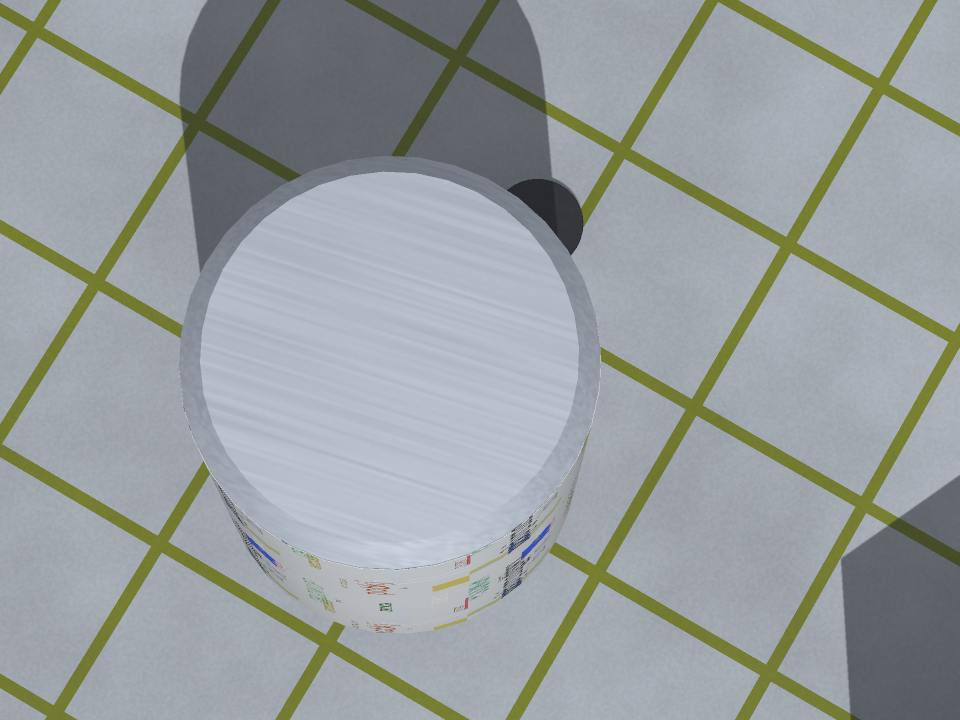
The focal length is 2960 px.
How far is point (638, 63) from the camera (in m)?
0.641
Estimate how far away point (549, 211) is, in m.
0.632
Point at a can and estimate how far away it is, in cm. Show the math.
Pixel: (392, 389)
Edges: (214, 480), (589, 298)
Span in the image = √((589 - 214)² + (480 - 298)²) = 417 px
Physical span ≈ 7.3 cm
Distance from the camera = focal length · physical span / span in the image = 2960 · 7.3 / 417 = 51.8 cm
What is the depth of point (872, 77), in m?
0.641
